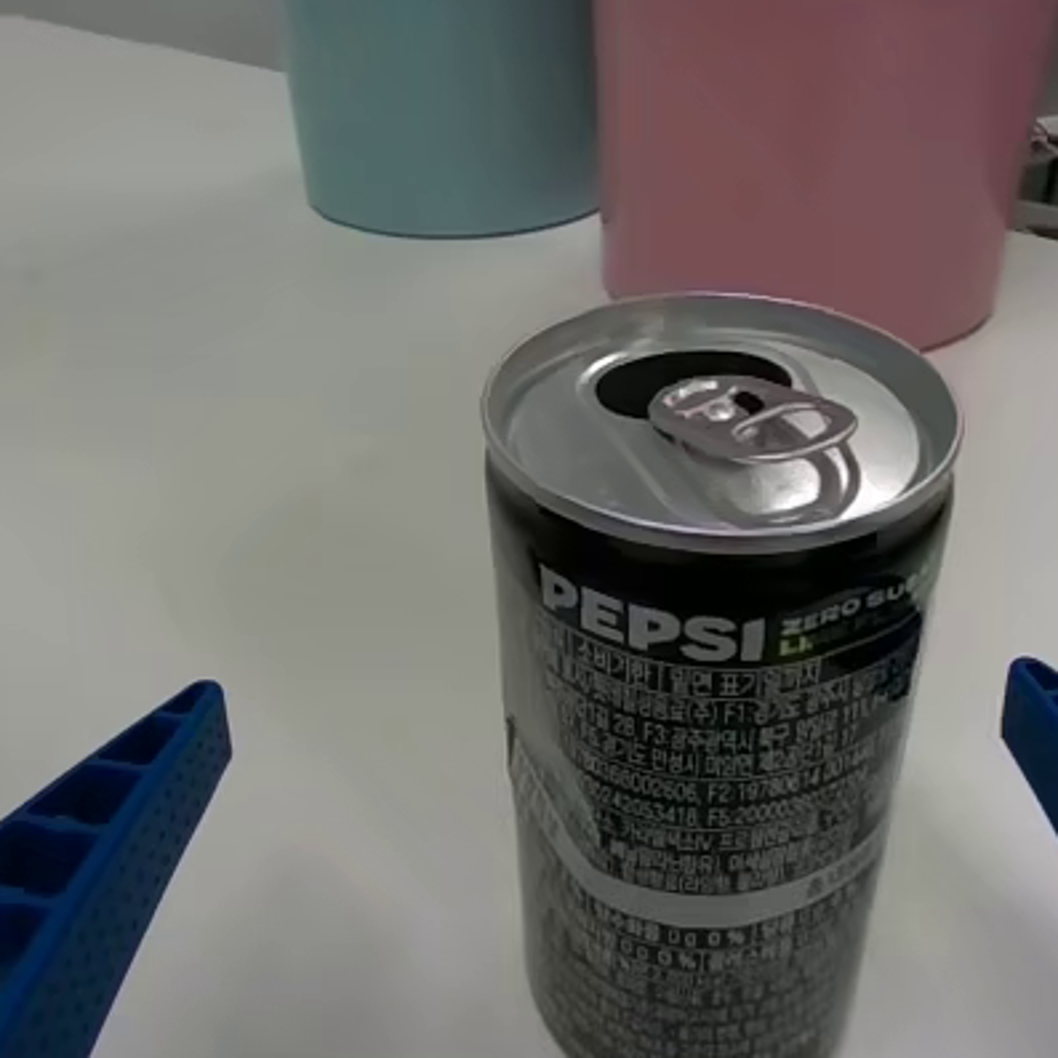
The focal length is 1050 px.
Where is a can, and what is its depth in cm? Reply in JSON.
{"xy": [715, 584], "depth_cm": 9.6}
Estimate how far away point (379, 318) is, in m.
0.370
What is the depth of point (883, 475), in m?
0.104
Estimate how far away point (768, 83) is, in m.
0.300
